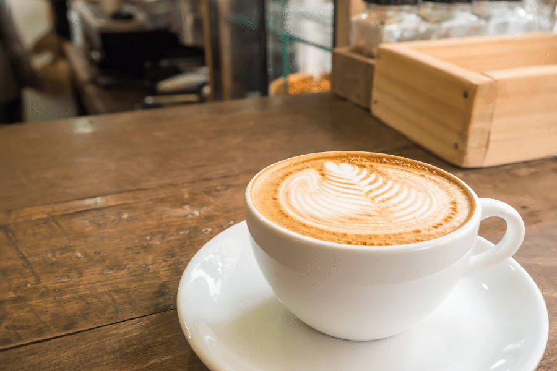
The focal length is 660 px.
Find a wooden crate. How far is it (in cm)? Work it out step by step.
Location: (352, 75)
Edge pixels: (341, 47), (368, 109)
Span in pixels = sqrt((368 - 341)^2 + (109 - 47)^2) = 68 px
Physical span: about 6.5 cm
Distance from the camera = focal length * physical span / span in pixels = 660 * 6.5 / 68 = 63.1 cm
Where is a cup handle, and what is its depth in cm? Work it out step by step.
Location: (505, 242)
Edge pixels: (486, 268), (509, 206)
Span in pixels = sqrt((509 - 486)^2 + (268 - 206)^2) = 66 px
Physical span: about 3.1 cm
Distance from the camera = focal length * physical span / span in pixels = 660 * 3.1 / 66 = 31.0 cm
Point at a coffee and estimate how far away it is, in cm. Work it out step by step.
Location: (362, 198)
Edge pixels: (251, 191), (474, 206)
Span in pixels = sqrt((474 - 251)^2 + (206 - 191)^2) = 224 px
Physical span: about 10.3 cm
Distance from the camera = focal length * physical span / span in pixels = 660 * 10.3 / 224 = 30.3 cm
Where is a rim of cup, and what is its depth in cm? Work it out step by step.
Location: (361, 247)
Edge pixels: (248, 210), (478, 221)
Span in pixels = sqrt((478 - 248)^2 + (221 - 210)^2) = 230 px
Physical span: about 9.5 cm
Distance from the camera = focal length * physical span / span in pixels = 660 * 9.5 / 230 = 27.3 cm
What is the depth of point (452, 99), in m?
0.472
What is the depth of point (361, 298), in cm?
27.3
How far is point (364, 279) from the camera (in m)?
0.266
